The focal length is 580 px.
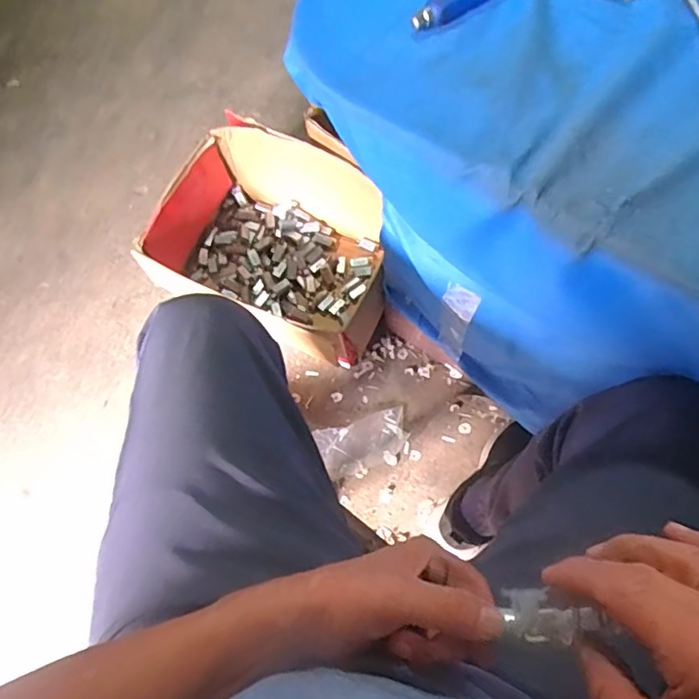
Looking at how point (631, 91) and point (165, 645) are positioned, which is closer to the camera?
point (165, 645)

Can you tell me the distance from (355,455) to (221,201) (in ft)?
1.760

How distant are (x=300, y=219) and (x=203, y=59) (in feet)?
1.598

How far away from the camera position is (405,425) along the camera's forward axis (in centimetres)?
99.1

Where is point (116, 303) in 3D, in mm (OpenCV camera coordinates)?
(-443, -88, 1100)

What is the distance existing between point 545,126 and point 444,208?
0.090 m

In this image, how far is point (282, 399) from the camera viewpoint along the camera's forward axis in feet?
1.709

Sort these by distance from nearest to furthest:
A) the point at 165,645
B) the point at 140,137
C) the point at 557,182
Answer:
the point at 165,645, the point at 557,182, the point at 140,137

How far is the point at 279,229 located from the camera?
43.05 inches

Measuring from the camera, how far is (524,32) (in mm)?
439

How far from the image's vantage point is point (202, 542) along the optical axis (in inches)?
16.25

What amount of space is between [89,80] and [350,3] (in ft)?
3.501

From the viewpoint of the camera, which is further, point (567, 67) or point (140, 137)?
point (140, 137)

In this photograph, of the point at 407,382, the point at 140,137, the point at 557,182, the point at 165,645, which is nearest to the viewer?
the point at 165,645

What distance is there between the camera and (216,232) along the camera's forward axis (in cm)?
109.2

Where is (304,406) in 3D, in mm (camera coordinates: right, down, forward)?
(-79, 100, 1023)

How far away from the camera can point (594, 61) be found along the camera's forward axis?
42.2 centimetres

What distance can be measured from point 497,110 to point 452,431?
0.646 m

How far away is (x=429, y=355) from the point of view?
1026 mm

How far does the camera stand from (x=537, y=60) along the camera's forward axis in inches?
16.93

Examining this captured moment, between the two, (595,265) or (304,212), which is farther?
(304,212)

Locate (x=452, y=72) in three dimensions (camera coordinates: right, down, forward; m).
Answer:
(0.077, -0.207, 0.433)

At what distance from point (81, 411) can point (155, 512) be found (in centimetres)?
69.7
